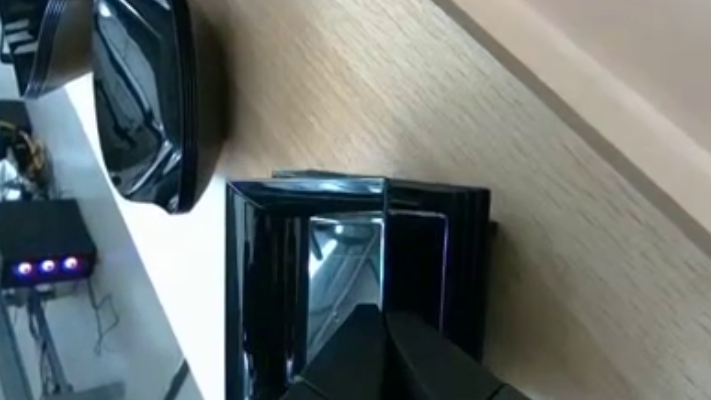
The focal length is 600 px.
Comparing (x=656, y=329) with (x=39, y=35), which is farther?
(x=39, y=35)

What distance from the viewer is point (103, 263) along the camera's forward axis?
3002 mm

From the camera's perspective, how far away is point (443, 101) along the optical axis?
150 millimetres

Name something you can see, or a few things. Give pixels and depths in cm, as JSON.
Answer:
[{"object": "square plate", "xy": [298, 268], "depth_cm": 12.7}]

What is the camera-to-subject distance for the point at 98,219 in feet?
9.891

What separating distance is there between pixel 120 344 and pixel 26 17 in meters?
2.882

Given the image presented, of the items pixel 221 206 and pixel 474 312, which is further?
pixel 221 206

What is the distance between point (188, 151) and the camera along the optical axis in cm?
20.2

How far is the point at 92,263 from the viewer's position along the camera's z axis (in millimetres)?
3099

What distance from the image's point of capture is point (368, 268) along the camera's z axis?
0.117 meters

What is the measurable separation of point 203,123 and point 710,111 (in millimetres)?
195

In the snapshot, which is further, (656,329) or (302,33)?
(302,33)

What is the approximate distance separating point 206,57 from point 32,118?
4218 mm

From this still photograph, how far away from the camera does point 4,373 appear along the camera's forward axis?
3007mm

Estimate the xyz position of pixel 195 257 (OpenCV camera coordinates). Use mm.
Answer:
(-70, 25, 257)

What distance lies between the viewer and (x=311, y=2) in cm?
18.8

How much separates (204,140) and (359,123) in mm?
64

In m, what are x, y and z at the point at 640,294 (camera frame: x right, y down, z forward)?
(0.055, 0.018, 0.116)
